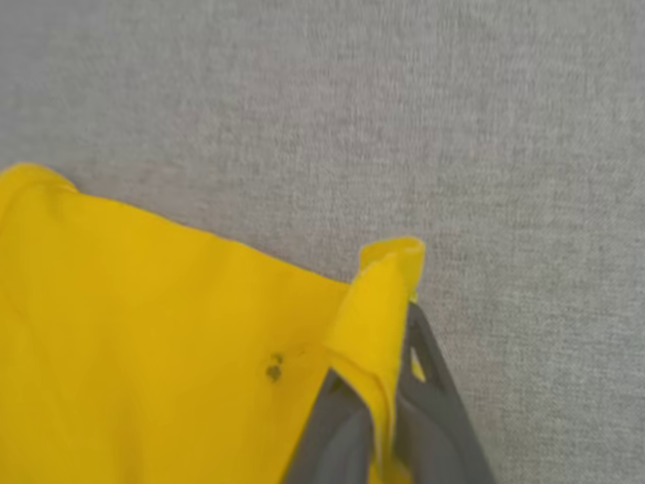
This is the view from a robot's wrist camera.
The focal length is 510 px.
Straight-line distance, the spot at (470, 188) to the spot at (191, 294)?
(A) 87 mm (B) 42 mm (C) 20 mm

A

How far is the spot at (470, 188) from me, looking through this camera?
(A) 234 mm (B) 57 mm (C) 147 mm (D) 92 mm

C

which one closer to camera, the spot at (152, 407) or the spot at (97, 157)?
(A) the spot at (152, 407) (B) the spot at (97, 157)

A

